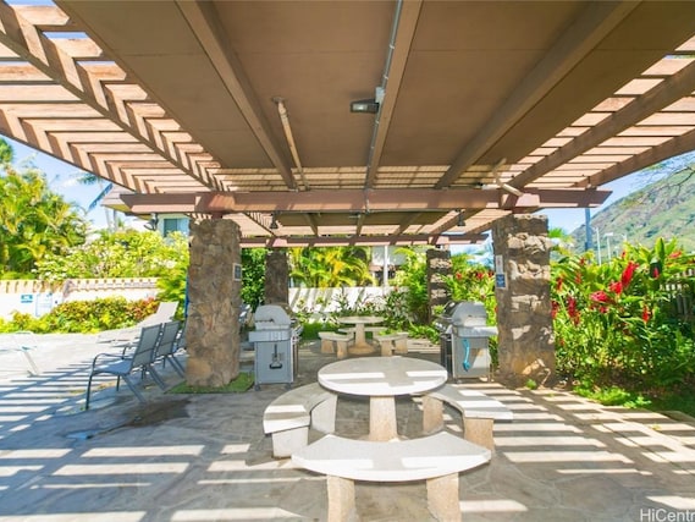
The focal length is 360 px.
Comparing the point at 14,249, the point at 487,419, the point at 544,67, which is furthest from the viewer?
the point at 14,249

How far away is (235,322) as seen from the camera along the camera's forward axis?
5892 millimetres

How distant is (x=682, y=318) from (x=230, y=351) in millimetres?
6886

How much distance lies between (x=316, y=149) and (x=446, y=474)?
3.66 m

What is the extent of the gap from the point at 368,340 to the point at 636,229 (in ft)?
282

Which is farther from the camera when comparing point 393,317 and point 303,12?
point 393,317

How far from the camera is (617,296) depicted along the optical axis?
5269 millimetres

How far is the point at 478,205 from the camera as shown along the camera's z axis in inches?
220

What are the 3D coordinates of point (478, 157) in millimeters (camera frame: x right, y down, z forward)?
(1595, -1267, 4398)

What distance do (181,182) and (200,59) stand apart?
3.59m

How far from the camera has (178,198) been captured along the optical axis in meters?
5.72

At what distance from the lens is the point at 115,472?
310cm

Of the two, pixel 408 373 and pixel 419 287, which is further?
pixel 419 287

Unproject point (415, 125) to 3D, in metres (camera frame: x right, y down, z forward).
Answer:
(0.73, -1.45, 3.87)

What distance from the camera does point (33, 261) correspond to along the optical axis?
15639 millimetres

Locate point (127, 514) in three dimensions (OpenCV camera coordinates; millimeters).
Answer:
(-1525, 1754, 2514)

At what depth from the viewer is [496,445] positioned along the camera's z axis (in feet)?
11.4

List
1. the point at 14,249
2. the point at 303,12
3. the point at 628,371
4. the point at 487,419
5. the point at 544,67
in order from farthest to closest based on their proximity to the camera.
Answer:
the point at 14,249 > the point at 628,371 > the point at 487,419 > the point at 544,67 > the point at 303,12

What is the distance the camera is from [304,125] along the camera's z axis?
3817mm

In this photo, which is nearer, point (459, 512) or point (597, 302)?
point (459, 512)

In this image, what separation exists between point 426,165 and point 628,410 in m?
3.99

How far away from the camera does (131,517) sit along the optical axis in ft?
8.11

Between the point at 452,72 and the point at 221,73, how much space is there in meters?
1.81
